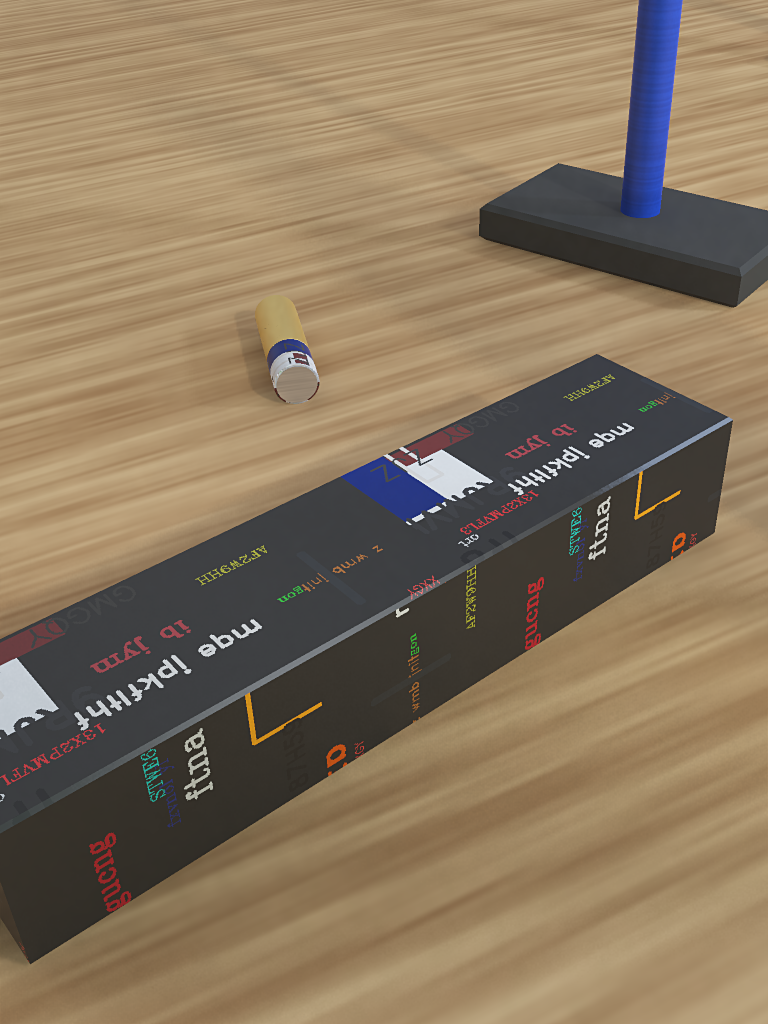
how far away is the point at (601, 231) from the battery located at (286, 350)
Use millimeters. Tell me briefly.
Answer:
roughly 137 millimeters
If I'm looking through this camera, how far away is the battery located at (286, 350) (millimeters)? Tell me briefly.
Answer:
It's roughly 371 millimeters from the lens.
what depth is the point at (601, 231) at
Use millimeters. Tell me briefly.
Answer:
Approximately 435 millimeters.
What depth would a depth sensor at the camera report for the point at (241, 795) (millimeters)? Tell me briefly.
Answer:
Roughly 233 millimeters from the viewpoint.
